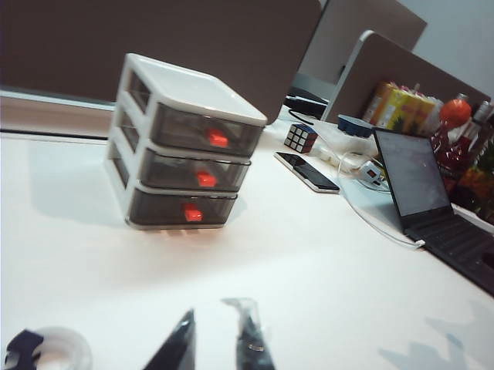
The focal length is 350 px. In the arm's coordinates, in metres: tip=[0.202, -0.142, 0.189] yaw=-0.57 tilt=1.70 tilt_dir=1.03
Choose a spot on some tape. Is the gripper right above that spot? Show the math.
Tape: pixel (46, 351)
Going straight down, the gripper lands: below the image
Gap right in the image ≈ -0.090 m
Gap up in the image ≈ 0.112 m
Image right, in the arm's axes = (cos(yaw), sin(yaw)) = (cos(-0.57), sin(-0.57)) = (0.842, -0.540)
Image up, in the arm's axes = (-sin(yaw), cos(yaw)) = (0.540, 0.842)
Move = gap right × image right + gap up × image up = -0.090 × (0.842, -0.540) + 0.112 × (0.540, 0.842) = (-0.015, 0.143) m
Goal = tip + move = (0.202, -0.142) + (-0.015, 0.143) = (0.187, 0.001) m
Length of the move = √((-0.015)² + 0.143²) = 0.144 m
Lined up (within 0.02 m)? 0.144 ≥ 0.02, so no
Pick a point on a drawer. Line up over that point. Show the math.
Drawer: pixel (186, 143)
Going straight down, the gripper lands: below the image
Gap right in the image ≈ -0.053 m
Gap up in the image ≈ 0.299 m
Image right, in the arm's axes = (cos(yaw), sin(yaw)) = (cos(-0.57), sin(-0.57)) = (0.842, -0.540)
Image up, in the arm's axes = (-sin(yaw), cos(yaw)) = (0.540, 0.842)
Move = gap right × image right + gap up × image up = -0.053 × (0.842, -0.540) + 0.299 × (0.540, 0.842) = (0.117, 0.280) m
Goal = tip + move = (0.202, -0.142) + (0.117, 0.280) = (0.319, 0.138) m
Length of the move = √(0.117² + 0.280²) = 0.303 m
Lined up already (within 0.02 m)? 0.303 ≥ 0.02, so no
